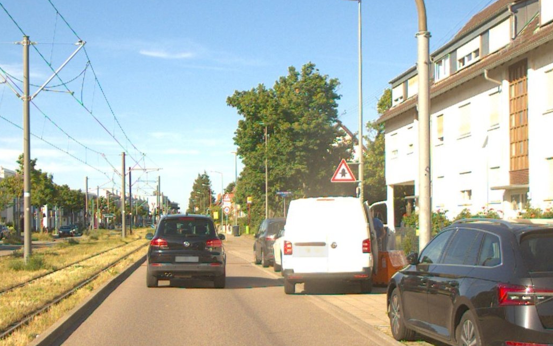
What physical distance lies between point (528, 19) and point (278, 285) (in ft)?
57.9

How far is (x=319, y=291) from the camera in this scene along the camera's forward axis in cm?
1809

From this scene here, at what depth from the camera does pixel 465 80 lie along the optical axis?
117ft

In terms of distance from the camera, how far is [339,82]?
218 ft

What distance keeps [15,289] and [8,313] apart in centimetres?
555

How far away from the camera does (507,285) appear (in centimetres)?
778

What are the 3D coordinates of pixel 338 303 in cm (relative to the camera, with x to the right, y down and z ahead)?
(111, 224, 1560)

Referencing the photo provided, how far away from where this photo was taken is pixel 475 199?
36543 millimetres

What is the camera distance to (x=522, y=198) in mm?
31684

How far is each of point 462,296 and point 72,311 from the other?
22.8 ft

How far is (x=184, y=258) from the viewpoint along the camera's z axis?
18917mm

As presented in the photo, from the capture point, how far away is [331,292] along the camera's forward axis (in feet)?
60.0

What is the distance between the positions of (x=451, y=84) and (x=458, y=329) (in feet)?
99.1

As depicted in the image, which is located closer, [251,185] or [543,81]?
[543,81]

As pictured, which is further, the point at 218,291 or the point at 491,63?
the point at 491,63

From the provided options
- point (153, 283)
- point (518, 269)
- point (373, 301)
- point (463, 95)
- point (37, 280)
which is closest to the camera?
point (518, 269)

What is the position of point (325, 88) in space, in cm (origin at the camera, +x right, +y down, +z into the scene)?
(368, -613, 6691)

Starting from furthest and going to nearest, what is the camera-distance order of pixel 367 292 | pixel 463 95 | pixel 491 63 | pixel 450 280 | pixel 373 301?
1. pixel 463 95
2. pixel 491 63
3. pixel 367 292
4. pixel 373 301
5. pixel 450 280

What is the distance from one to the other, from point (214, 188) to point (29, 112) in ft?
139

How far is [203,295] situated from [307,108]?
4866 cm

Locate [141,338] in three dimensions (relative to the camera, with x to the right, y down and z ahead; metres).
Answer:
(-1.75, 2.03, 10.95)

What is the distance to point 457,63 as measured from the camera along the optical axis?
39460mm
